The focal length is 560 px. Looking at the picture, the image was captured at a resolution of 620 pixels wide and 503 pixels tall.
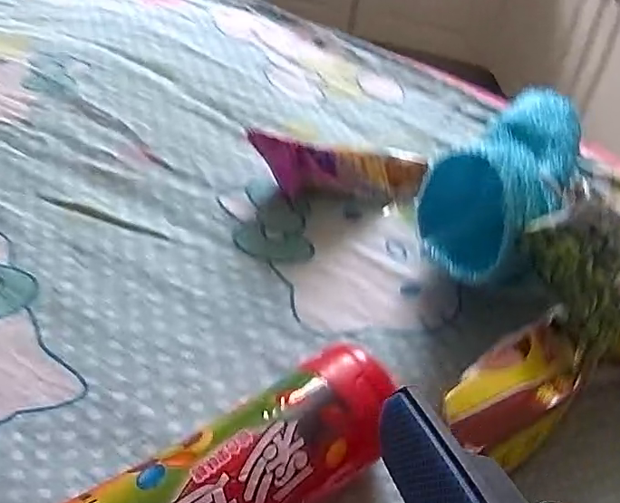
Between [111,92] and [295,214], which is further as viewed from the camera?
[111,92]

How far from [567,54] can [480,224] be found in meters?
1.127

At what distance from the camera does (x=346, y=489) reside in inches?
5.96

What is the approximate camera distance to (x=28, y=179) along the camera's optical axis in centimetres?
20.3

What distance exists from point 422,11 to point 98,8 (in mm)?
1283

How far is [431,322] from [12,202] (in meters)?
0.166

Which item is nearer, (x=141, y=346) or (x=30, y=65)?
(x=141, y=346)

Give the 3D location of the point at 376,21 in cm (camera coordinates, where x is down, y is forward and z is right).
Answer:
(-61.4, 143.6, 21.0)

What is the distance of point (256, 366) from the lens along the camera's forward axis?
0.570ft

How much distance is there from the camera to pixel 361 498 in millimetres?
150

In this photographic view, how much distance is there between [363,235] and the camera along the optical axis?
227 millimetres

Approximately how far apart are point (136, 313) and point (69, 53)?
6.75 inches

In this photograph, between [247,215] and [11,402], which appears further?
[247,215]

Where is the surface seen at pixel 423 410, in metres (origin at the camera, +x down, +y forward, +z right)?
(0.030, 0.106, 0.024)

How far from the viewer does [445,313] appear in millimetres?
208

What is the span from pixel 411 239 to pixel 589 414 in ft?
0.339

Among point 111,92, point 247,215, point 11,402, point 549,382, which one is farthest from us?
point 111,92

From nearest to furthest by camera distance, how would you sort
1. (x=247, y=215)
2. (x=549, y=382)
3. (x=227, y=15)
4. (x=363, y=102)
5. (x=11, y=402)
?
(x=11, y=402)
(x=549, y=382)
(x=247, y=215)
(x=363, y=102)
(x=227, y=15)

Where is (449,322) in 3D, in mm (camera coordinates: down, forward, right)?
(26, 206, 53)

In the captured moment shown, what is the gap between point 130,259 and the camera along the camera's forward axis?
0.189m

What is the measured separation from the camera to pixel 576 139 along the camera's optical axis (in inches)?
10.36

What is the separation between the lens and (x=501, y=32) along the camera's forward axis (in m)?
1.422

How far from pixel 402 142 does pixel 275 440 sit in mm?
191
